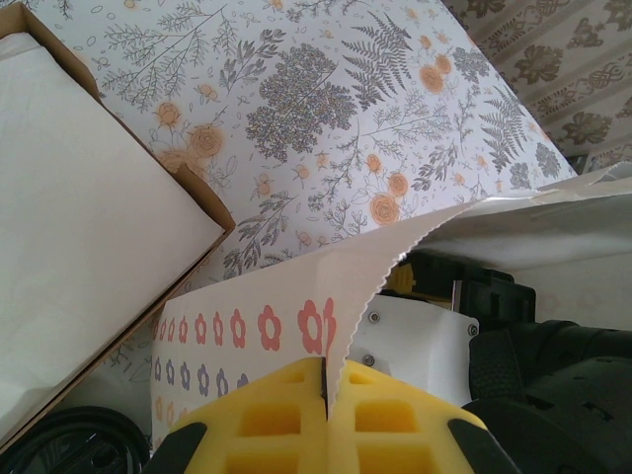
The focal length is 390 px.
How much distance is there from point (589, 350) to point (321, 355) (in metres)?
0.125

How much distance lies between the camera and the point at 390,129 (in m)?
0.463

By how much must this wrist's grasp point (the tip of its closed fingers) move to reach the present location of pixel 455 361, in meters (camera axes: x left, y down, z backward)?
(-0.067, 0.028, -0.099)

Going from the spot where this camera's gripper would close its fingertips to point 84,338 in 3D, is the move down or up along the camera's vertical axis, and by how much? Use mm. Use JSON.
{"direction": "down", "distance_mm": 29}

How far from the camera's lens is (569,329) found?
0.170m

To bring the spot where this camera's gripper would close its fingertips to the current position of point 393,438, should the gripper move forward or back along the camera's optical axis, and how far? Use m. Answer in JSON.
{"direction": "back", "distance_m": 0.034}

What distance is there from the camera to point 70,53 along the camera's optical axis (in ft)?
0.876

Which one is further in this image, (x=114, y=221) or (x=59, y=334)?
(x=114, y=221)

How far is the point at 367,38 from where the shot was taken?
0.478m

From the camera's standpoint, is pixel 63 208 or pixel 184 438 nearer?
pixel 184 438

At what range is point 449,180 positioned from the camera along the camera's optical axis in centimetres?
49.3

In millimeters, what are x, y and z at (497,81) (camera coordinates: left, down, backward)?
(-275, -241, -589)

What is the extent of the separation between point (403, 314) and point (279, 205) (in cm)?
20.9

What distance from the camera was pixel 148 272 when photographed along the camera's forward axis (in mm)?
266

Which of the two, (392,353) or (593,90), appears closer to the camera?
(392,353)

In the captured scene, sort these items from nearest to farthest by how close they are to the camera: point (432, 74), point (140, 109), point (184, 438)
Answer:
point (184, 438) → point (140, 109) → point (432, 74)

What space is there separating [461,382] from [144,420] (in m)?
0.232

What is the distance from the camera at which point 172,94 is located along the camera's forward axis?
34.6 cm

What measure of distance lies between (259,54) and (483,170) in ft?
1.088

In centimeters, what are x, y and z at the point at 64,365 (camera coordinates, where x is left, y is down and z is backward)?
(15.5, 7.8, -23.1)

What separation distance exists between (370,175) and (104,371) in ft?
1.032

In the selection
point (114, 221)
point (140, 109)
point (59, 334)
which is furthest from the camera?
point (140, 109)

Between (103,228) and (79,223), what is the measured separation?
0.57 inches

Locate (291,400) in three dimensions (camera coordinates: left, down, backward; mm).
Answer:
(5, 30, -72)

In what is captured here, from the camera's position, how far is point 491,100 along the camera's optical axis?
57.2cm

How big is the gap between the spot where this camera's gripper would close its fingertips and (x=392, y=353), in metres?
0.102

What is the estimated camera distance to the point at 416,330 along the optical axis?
19.3cm
